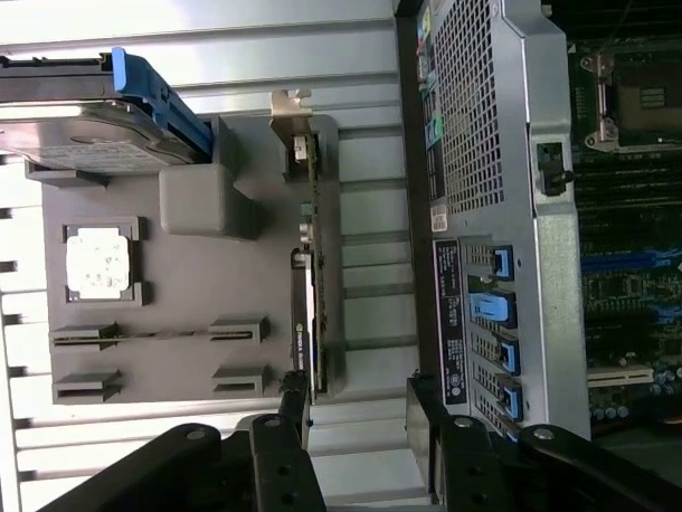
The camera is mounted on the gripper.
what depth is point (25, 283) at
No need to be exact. 13 inches
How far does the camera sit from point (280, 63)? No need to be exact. 13 inches
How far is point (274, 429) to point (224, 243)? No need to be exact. 9 inches
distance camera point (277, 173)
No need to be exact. 13 inches
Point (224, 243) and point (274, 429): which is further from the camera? Point (224, 243)
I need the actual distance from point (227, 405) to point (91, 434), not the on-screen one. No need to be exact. 4 inches
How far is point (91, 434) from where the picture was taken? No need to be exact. 13 inches
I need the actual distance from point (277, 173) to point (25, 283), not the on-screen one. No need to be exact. 8 inches
